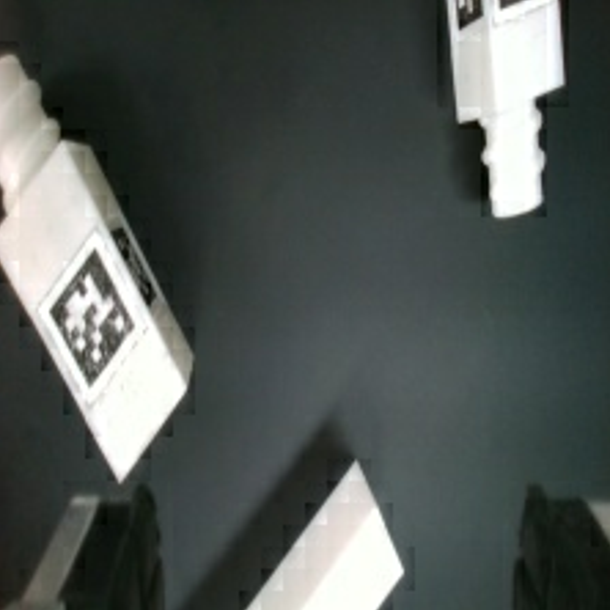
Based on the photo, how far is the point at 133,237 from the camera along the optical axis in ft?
0.567

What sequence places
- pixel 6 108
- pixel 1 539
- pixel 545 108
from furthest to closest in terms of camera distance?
pixel 545 108, pixel 1 539, pixel 6 108

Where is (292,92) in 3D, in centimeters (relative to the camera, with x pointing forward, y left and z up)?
(18.3, 0.5, 5.1)

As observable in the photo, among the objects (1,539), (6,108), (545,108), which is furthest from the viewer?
(545,108)

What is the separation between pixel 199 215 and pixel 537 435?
174 millimetres

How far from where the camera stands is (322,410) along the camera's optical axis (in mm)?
197

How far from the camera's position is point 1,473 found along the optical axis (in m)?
0.175

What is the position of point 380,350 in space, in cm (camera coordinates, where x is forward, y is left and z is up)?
(19.9, -3.5, -1.2)

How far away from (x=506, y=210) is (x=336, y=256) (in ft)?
0.237

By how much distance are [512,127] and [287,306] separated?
101mm

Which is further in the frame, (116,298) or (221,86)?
(221,86)

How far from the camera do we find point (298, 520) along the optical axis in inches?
7.83

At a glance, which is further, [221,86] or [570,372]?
[570,372]

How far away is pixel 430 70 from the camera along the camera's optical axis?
192mm

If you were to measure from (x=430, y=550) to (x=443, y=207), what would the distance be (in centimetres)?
9.4

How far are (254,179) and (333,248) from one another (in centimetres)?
3.9

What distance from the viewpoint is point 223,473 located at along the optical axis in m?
0.192

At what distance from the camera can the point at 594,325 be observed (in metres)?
0.217

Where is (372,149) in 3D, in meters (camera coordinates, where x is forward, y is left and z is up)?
(0.191, -0.030, 0.039)

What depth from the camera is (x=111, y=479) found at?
18.3cm

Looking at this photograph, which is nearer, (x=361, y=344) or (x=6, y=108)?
(x=6, y=108)

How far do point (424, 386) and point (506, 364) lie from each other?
1.68 inches

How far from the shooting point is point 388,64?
0.619 ft
